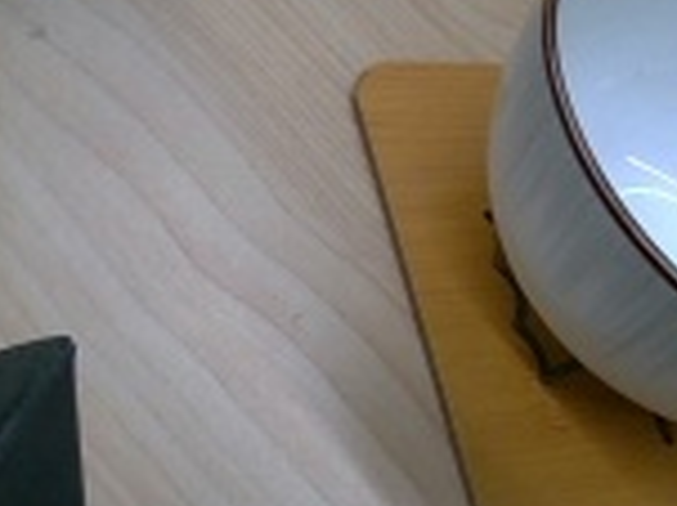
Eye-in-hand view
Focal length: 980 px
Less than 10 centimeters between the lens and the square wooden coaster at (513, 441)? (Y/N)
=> N
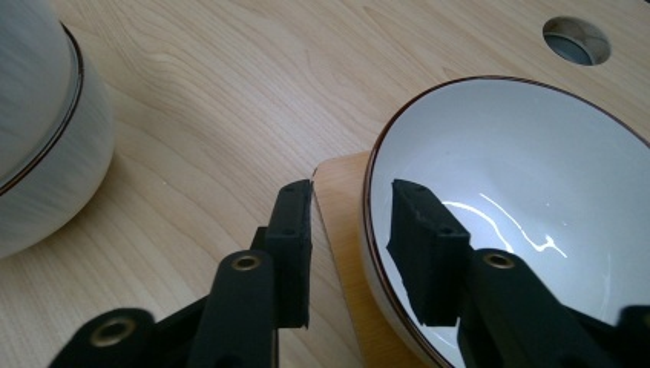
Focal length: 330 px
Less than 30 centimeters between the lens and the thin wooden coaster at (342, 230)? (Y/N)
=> Y
